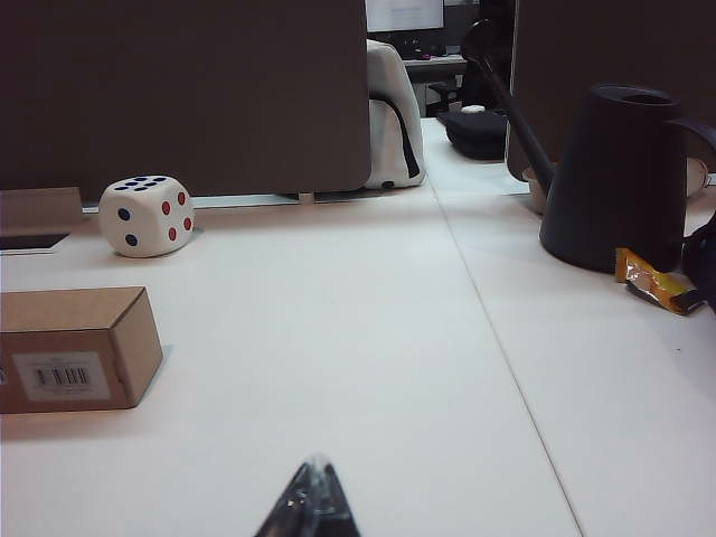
viewer distance to the spot at (557, 380): 14.7 inches
larger camera distance the box located at (72, 347) or the black watering can located at (620, 178): the black watering can
the spot at (90, 454) camera depth: 12.9 inches
the box located at (72, 347) to the spot at (557, 380) dist: 13.4 inches
measured depth of the spot at (68, 481): 12.1 inches
the black watering can located at (620, 178) ↔ the spot at (68, 481) distance: 20.0 inches
Euclidean distance the spot at (330, 290) to the spot at (27, 33): 21.0 inches
depth to the spot at (559, 482): 11.5 inches
